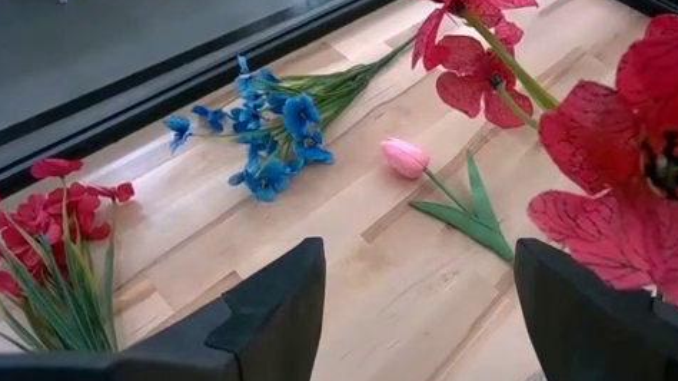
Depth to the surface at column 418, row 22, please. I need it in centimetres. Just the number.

58.7

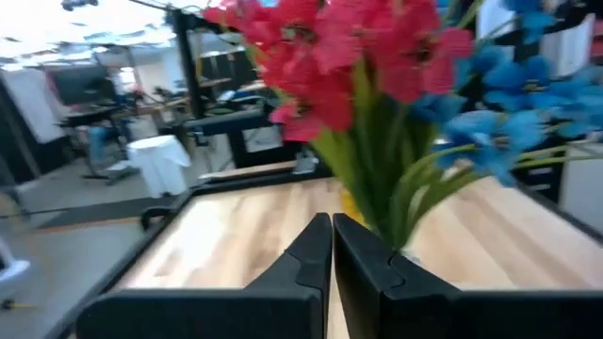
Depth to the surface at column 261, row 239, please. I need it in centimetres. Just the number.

57.2

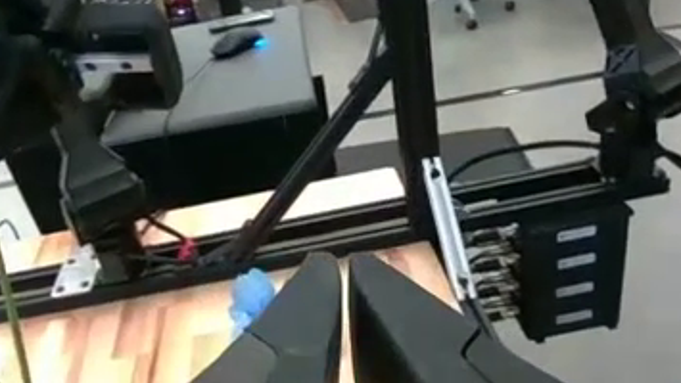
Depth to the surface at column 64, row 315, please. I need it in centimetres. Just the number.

70.9

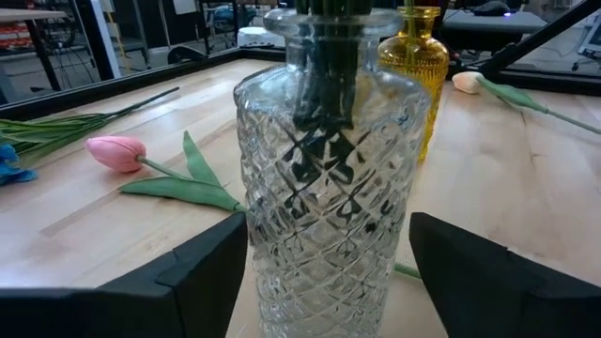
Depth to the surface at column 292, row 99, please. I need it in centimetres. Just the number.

7.4

